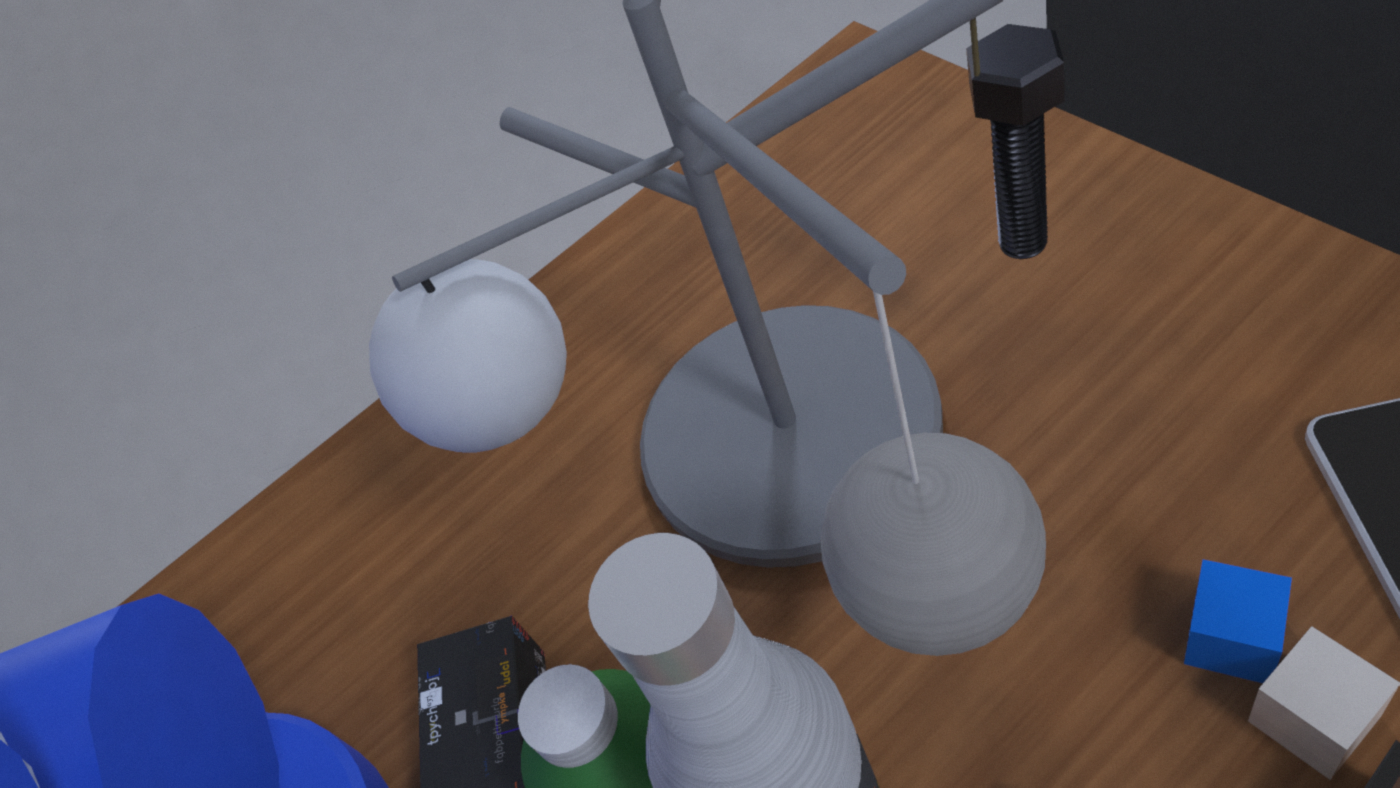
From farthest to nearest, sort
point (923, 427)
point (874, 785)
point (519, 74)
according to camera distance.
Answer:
point (519, 74)
point (923, 427)
point (874, 785)

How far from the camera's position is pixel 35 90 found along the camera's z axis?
2318 millimetres

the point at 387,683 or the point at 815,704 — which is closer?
the point at 815,704

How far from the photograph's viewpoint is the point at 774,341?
0.570 meters

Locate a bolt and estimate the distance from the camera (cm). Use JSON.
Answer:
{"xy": [1017, 127], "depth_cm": 40.9}

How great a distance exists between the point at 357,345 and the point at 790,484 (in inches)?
47.64

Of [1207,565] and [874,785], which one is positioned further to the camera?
[1207,565]

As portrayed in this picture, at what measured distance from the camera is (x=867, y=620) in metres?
0.326

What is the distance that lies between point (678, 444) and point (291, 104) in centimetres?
173.9

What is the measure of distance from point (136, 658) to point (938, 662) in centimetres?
30.0

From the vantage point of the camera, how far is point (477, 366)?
0.356 meters

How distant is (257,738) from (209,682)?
1.26 inches

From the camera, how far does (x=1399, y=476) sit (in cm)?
45.1

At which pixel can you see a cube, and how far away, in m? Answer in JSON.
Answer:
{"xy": [1322, 702], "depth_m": 0.387}

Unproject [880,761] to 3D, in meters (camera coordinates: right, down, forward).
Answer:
(0.072, 0.146, 0.446)

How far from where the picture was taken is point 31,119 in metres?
2.248

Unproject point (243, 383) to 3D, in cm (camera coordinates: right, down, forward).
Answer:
(-65.8, -1.5, 161.4)

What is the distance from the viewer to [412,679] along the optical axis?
0.524 m

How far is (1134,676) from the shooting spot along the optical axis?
440 millimetres
